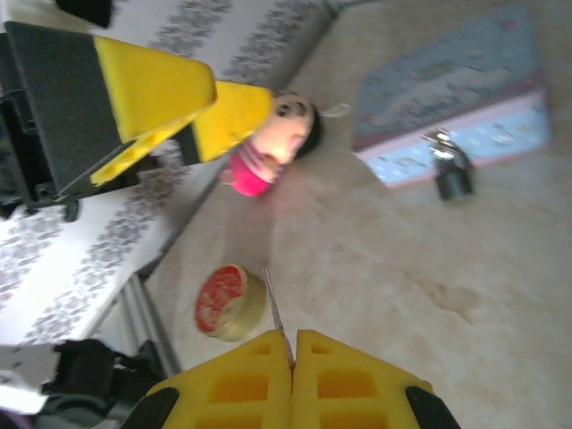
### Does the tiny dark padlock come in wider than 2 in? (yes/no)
No.

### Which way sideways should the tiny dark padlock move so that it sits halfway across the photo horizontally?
Left.

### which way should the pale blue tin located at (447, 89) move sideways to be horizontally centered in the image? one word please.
Left.

